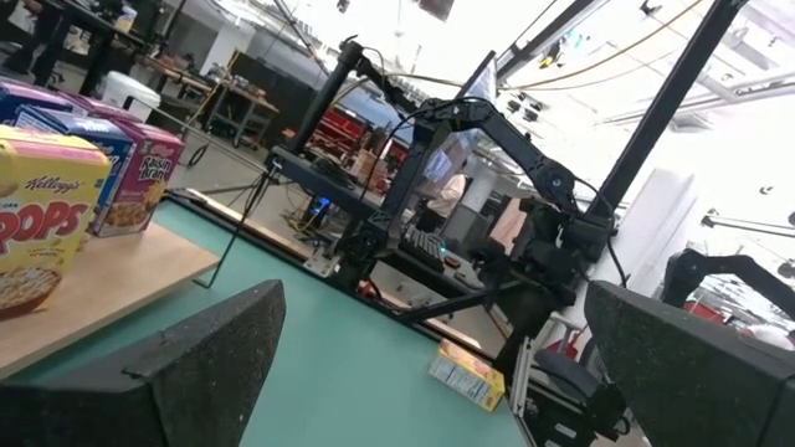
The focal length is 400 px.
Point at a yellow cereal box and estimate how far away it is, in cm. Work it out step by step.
Position in the image: (462, 371)
Edges: (437, 355), (501, 396)
Span in the image = sqrt((501 - 437)^2 + (396 - 355)^2) = 76 px
True span ≈ 11.6 cm
Distance = focal length * true span / span in the image = 400 * 11.6 / 76 = 61.1 cm
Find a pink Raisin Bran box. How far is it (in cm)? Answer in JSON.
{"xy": [126, 215], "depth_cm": 44.4}
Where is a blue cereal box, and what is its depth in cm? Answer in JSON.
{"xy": [97, 130], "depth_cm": 33.8}
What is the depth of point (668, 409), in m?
0.078
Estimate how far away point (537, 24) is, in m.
3.989
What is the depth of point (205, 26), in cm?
427.0
